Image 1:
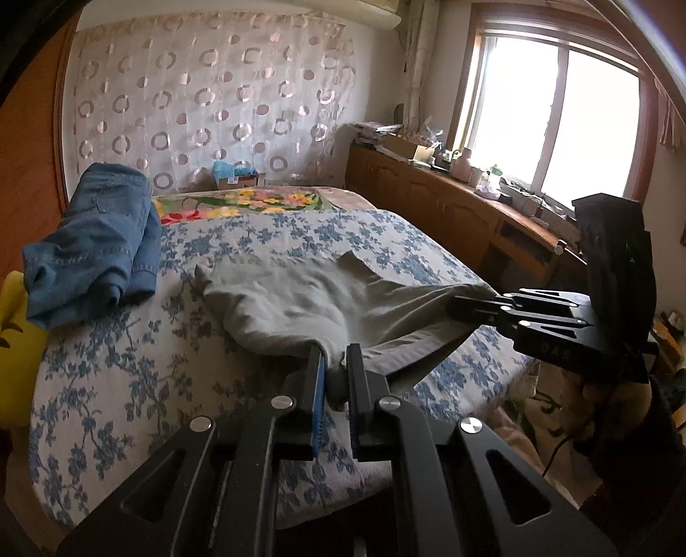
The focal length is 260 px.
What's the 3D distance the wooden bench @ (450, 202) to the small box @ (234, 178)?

I get 138.2 centimeters.

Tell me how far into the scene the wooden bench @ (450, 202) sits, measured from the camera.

The depth is 138.7 centimeters.

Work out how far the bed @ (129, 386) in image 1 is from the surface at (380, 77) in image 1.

My estimate is 247.6 centimeters.

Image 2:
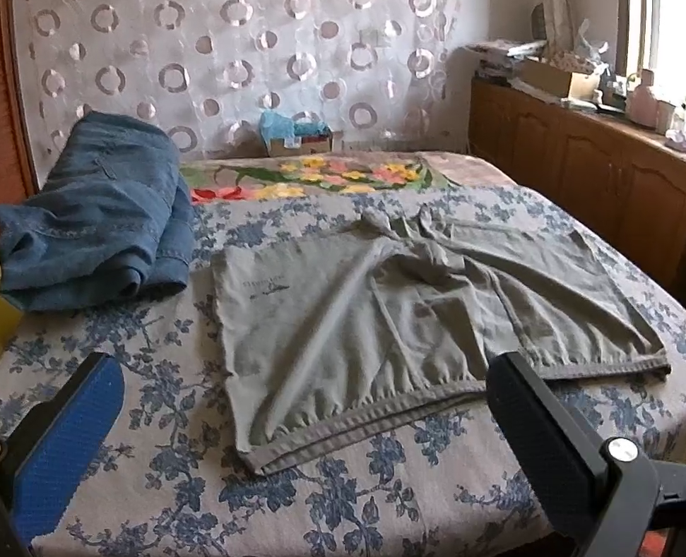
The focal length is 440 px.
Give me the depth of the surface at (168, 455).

23.6 centimeters from the camera.

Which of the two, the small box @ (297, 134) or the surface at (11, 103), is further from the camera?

It would be the small box @ (297, 134).

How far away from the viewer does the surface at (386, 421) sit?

About 27.2 centimeters from the camera.

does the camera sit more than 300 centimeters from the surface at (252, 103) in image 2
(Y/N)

N

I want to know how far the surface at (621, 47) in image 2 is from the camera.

About 146.3 centimeters from the camera.

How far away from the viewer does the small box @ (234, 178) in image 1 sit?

Around 157.8 centimeters.

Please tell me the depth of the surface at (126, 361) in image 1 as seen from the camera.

The camera is 18.7 centimeters from the surface at (126, 361) in image 1.

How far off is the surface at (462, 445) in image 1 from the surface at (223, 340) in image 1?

approx 23.2 centimeters

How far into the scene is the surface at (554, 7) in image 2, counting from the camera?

163.0 centimeters, roughly.

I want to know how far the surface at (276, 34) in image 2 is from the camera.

Its depth is about 176.4 centimeters.

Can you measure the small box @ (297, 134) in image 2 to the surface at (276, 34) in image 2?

Approximately 49.1 centimeters.

